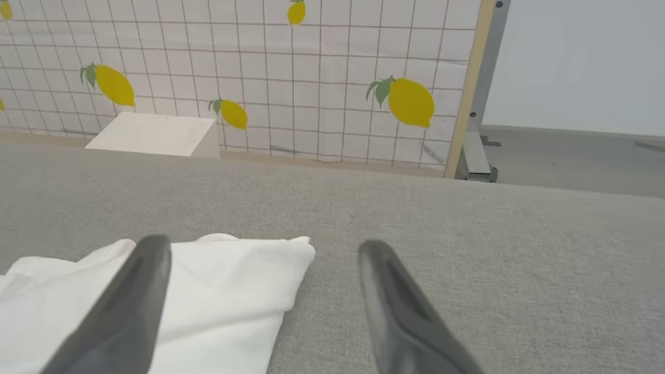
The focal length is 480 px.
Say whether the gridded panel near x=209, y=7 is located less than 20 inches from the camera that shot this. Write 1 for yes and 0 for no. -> 0
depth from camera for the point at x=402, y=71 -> 34.3 inches
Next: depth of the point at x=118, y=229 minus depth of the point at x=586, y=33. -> -25.8 inches
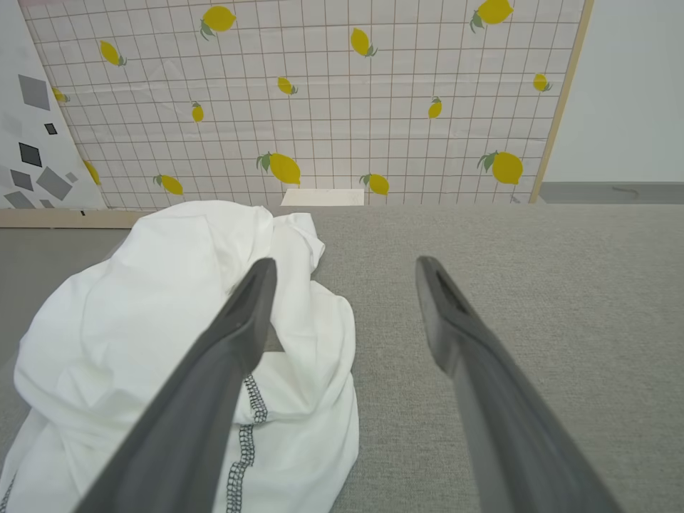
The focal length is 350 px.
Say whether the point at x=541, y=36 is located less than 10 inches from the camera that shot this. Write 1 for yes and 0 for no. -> 0
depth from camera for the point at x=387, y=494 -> 7.9 inches
